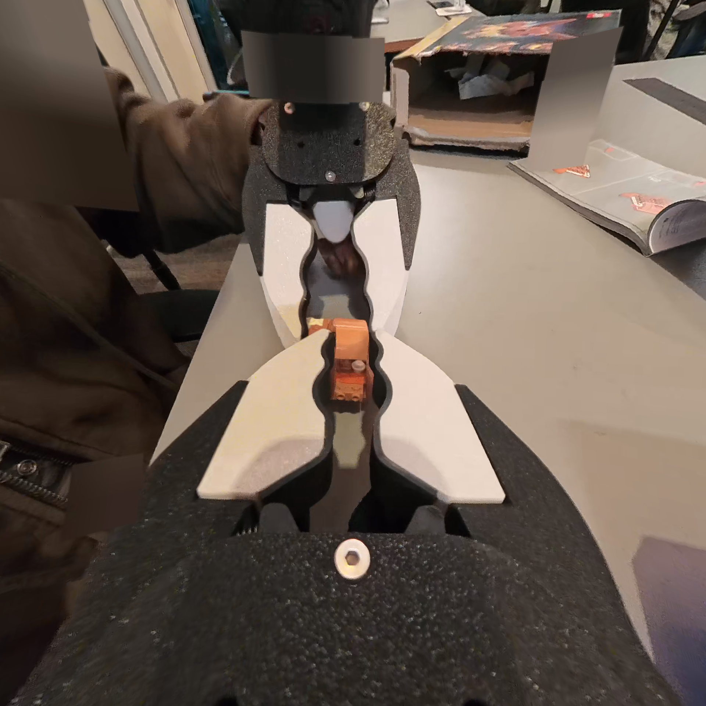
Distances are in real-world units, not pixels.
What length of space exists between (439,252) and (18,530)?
0.34 meters

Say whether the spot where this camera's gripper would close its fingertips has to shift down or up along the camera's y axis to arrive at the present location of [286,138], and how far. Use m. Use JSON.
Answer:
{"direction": "up", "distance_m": 0.110}

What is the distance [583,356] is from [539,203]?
19.7 centimetres

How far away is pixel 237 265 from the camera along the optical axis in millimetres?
295

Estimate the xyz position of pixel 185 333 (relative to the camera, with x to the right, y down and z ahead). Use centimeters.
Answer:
(-21.4, -2.5, 37.9)

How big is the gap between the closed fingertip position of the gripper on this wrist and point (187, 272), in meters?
1.84

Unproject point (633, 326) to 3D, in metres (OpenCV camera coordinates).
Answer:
(0.199, -0.019, 0.210)

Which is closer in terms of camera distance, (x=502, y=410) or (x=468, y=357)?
(x=502, y=410)

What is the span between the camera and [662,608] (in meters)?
0.12

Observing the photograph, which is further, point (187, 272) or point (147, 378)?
point (187, 272)

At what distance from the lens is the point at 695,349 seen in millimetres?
195

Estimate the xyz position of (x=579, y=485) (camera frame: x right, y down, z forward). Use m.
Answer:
(0.119, 0.069, 0.155)

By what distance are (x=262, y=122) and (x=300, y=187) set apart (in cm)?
4.0

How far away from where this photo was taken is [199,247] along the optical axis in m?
1.82

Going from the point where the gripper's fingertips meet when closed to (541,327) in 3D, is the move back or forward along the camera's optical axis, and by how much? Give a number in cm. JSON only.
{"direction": "forward", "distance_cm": 7.3}

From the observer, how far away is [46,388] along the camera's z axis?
0.601ft

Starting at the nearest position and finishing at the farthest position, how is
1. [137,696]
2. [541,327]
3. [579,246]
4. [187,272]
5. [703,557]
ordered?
1. [137,696]
2. [703,557]
3. [541,327]
4. [579,246]
5. [187,272]

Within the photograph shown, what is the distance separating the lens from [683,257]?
24.4cm

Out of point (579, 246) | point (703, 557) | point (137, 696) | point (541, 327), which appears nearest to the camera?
point (137, 696)

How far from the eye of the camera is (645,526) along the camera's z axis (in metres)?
0.14

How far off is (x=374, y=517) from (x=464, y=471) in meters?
0.10

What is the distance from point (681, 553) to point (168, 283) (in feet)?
3.00

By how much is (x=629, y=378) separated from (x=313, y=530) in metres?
0.21

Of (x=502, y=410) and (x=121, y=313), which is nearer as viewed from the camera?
(x=502, y=410)

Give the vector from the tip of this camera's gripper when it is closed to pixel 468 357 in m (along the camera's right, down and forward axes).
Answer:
(0.082, 0.012, 0.063)

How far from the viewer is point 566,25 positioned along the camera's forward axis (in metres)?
0.43

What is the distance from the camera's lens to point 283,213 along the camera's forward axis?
0.17 meters
